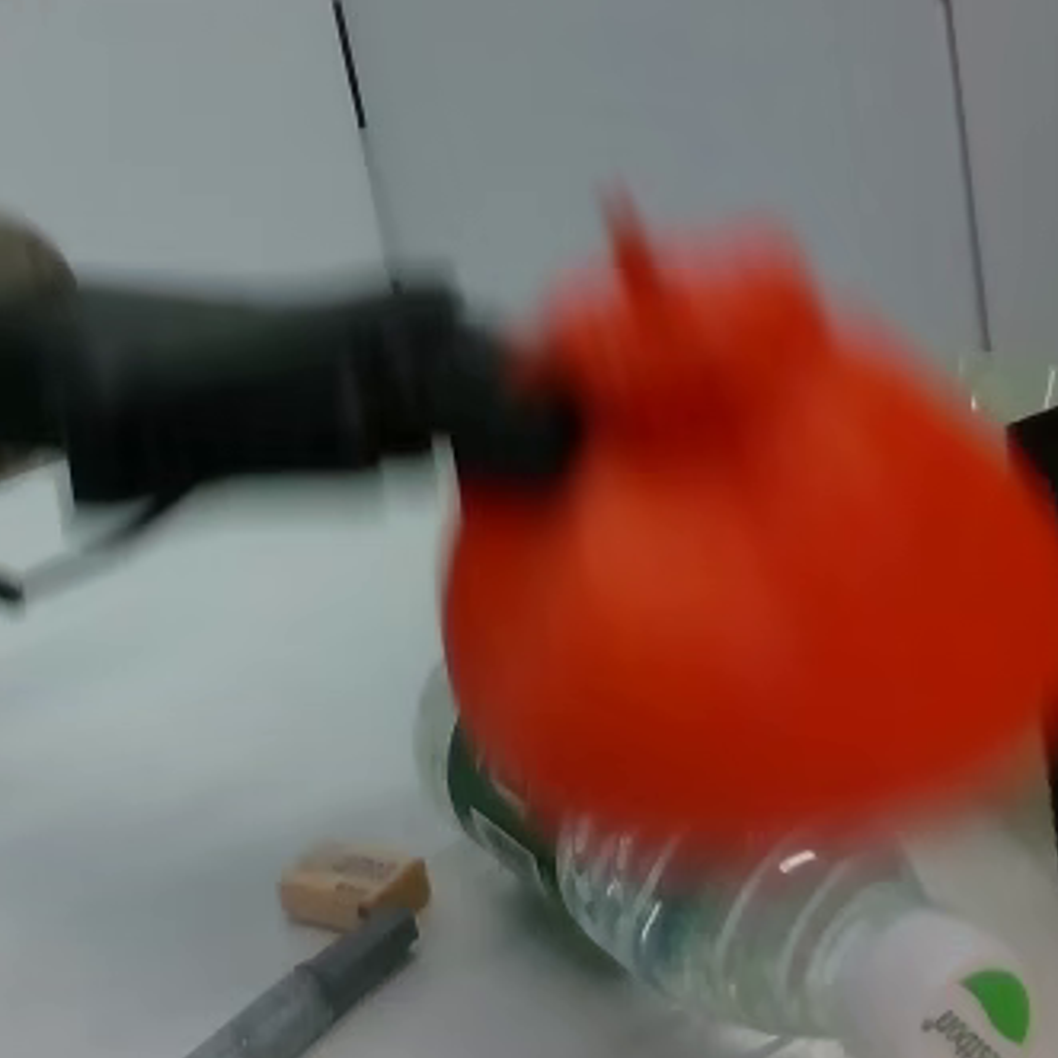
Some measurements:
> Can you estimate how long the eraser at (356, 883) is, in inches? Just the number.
1.5
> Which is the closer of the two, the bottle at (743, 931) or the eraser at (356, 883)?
bottle
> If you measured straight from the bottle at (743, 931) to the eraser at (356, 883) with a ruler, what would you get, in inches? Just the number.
4.8
